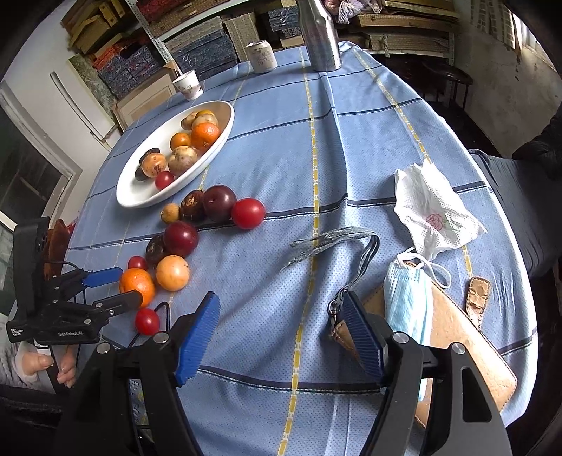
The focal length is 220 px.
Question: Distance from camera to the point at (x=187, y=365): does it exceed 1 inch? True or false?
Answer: true

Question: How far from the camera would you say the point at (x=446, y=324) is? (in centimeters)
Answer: I'd say 11.1 centimeters.

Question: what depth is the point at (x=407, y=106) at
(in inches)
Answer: 9.0 inches, roughly.

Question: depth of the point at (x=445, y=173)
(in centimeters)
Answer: It's roughly 17.6 centimeters from the lens.

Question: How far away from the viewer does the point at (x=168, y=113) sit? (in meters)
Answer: The depth is 0.513 meters.

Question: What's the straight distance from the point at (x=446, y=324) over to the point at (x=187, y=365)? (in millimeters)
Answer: That's roughly 159 millimeters.

